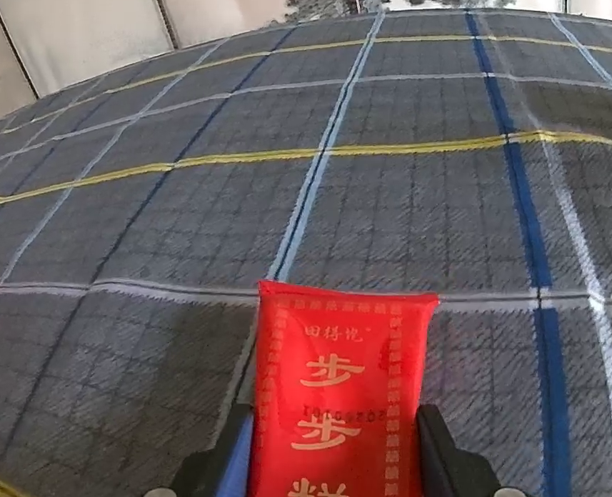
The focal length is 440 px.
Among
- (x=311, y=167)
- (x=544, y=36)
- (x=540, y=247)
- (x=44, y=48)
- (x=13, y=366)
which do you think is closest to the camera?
(x=540, y=247)

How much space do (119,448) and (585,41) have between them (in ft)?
1.629

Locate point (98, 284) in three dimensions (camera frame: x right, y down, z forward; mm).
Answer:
(-109, 16, 211)

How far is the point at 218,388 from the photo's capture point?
0.150m

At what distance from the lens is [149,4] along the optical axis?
0.979m

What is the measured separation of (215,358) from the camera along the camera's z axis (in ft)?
0.526

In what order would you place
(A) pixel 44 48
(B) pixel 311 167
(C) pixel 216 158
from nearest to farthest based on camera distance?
(B) pixel 311 167 → (C) pixel 216 158 → (A) pixel 44 48

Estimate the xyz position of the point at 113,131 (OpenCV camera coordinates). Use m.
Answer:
(-0.184, -0.115, 0.383)

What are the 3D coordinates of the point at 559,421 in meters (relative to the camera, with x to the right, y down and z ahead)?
(0.077, 0.051, 0.109)

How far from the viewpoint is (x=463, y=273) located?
16.2 cm

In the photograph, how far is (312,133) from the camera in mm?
274

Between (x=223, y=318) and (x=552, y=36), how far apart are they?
0.416m

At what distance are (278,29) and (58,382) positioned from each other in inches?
19.50

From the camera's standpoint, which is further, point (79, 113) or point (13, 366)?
point (79, 113)

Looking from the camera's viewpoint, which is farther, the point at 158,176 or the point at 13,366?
the point at 158,176

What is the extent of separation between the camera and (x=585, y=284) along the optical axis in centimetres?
14.2

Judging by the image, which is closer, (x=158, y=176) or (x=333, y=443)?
(x=333, y=443)

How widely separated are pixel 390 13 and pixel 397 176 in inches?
14.66

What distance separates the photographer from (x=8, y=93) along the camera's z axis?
45.73 inches

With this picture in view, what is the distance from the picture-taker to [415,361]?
12.1 cm

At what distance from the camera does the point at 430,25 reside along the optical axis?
0.419m

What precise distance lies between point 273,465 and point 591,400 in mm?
99

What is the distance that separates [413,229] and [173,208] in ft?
0.447
